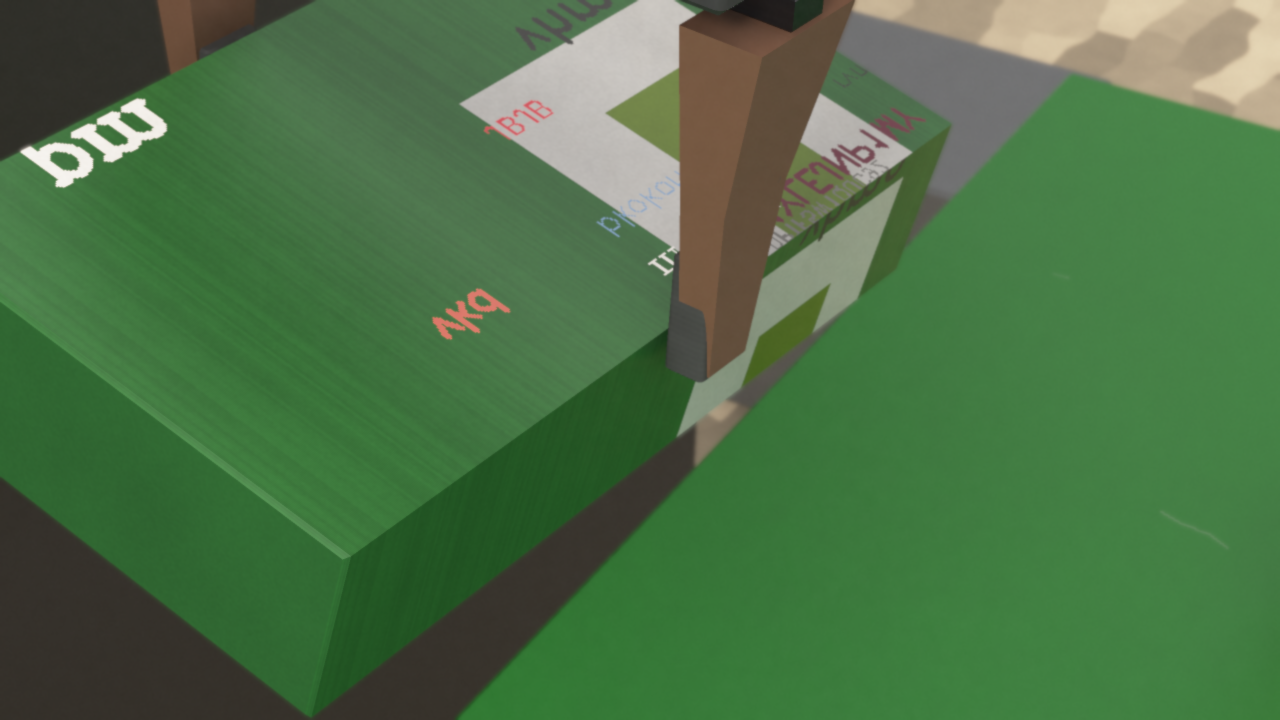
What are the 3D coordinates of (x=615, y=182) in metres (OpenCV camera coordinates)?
(-0.004, -0.031, 0.502)

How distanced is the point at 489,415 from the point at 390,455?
0.019 meters

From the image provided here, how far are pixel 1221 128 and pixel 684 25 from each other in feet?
2.187

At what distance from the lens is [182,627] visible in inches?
37.63

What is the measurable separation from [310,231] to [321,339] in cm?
2.6

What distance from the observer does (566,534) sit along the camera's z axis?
120.9 centimetres

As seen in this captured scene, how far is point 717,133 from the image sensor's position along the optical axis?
445mm

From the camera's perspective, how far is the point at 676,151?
51.3cm

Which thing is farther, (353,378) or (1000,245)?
(1000,245)

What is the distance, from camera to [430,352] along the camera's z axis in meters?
0.458

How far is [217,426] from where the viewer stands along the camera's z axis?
1.426ft

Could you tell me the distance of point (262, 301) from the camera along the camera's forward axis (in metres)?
0.458

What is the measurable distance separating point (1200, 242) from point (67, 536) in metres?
0.397

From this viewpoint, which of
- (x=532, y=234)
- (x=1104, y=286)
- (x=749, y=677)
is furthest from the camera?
(x=1104, y=286)

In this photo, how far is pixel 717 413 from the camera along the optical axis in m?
2.549

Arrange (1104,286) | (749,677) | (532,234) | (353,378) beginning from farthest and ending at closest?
1. (1104,286)
2. (749,677)
3. (532,234)
4. (353,378)

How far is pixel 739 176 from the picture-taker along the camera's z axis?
17.70 inches

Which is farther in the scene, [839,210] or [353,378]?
[839,210]

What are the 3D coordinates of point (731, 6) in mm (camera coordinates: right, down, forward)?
(13, -52, 427)

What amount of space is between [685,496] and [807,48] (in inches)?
17.19

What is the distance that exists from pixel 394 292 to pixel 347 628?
6.0cm

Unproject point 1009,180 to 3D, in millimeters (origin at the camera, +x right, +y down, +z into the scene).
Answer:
(131, -64, 1034)
